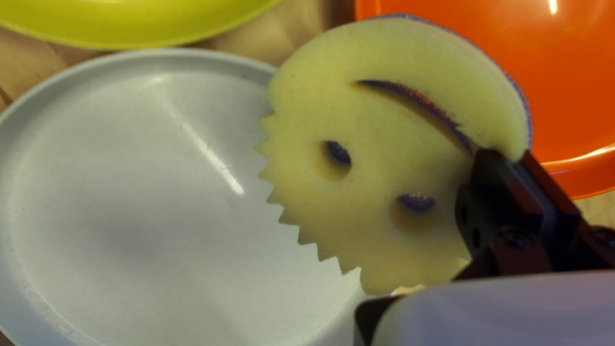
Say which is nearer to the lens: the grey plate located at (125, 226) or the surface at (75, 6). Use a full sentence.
Looking at the grey plate located at (125, 226) and the surface at (75, 6), what sits nearer the lens is the surface at (75, 6).

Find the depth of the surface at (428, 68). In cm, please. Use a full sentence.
Along the camera's viewing axis, the surface at (428, 68) is 13.4 cm out.

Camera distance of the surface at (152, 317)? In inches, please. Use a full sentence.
In this image, the depth of the surface at (152, 317) is roughly 11.9 in.

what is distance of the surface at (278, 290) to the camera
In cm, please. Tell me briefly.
The surface at (278, 290) is at a depth of 30.3 cm.

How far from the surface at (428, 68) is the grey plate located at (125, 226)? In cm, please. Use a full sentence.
The distance from the grey plate located at (125, 226) to the surface at (428, 68) is 21.3 cm.

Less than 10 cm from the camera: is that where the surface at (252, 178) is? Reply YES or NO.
NO

